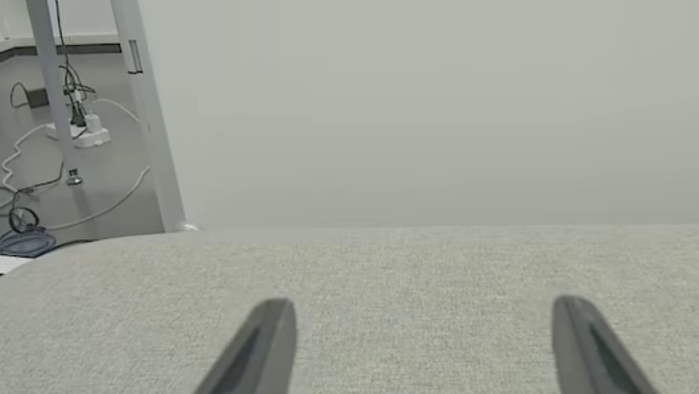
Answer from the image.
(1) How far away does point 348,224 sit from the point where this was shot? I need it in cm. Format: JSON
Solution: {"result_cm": 76.2}
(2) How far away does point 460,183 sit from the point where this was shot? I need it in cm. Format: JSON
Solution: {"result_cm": 71.9}
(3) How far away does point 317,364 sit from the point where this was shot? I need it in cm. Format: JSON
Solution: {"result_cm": 32.8}
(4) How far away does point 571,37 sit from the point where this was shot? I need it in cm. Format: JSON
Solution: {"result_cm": 63.7}
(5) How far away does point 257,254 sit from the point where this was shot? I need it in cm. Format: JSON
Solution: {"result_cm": 46.2}
